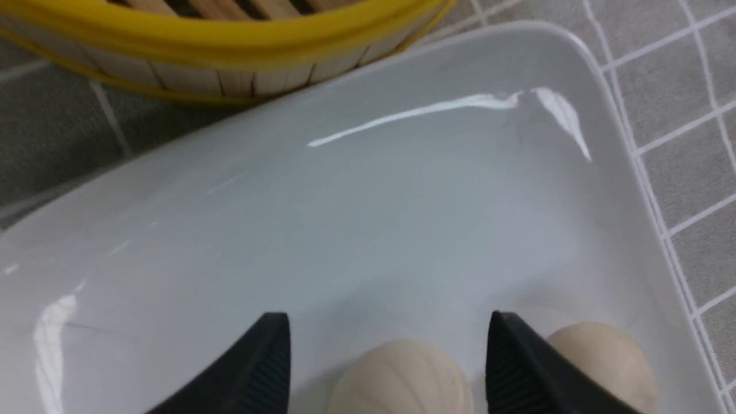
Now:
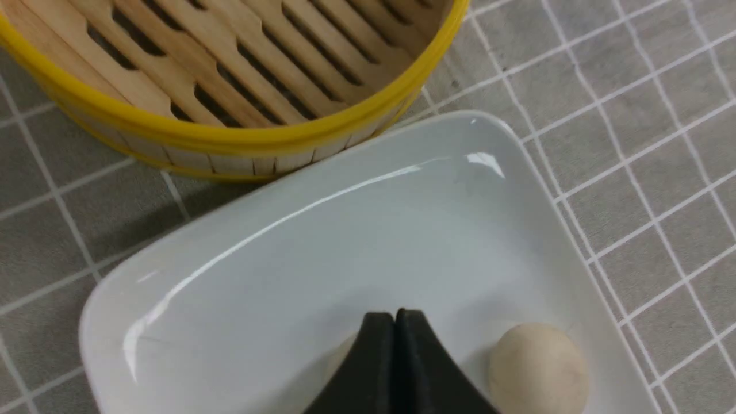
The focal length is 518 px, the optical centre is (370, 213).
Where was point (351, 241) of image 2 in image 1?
[357, 199]
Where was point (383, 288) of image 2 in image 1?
[396, 263]
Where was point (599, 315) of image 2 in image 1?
[671, 312]
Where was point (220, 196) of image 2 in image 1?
[176, 125]
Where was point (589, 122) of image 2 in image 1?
[680, 53]
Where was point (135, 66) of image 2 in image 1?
out of view
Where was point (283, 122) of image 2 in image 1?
[265, 15]
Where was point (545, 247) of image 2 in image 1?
[613, 220]
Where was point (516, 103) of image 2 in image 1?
[591, 19]
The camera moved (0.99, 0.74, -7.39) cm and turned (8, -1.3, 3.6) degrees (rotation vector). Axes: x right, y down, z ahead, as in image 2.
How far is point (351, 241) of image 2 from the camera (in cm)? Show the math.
In image 1: (357, 199)
Lens distortion: small
Without the rotation = (357, 199) rotated by (-8, 1.3, -3.6) degrees = (370, 272)
Shift in y = 272 - 241 = 31 px
Pixels from centre = 272 - 213 = 59 px
Depth = (focal length * move down - pixels from centre * move ahead) / shift = (518 * 0.74 - 59 * (-7.39)) / 31 = (383.32 - (-436.01)) / 31 = 819.33 / 31 = 26.4 cm
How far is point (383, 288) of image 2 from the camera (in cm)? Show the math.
In image 1: (396, 263)
Lens distortion: small
Without the rotation = (396, 263) rotated by (-8, 1.3, -3.6) degrees = (414, 335)
Shift in y = 335 - 288 = 47 px
Pixels from centre = 335 - 213 = 122 px
Depth = (focal length * move down - pixels from centre * move ahead) / shift = (518 * 0.74 - 122 * (-7.39)) / 47 = (383.32 - (-901.58)) / 47 = 1284.9 / 47 = 27.3 cm
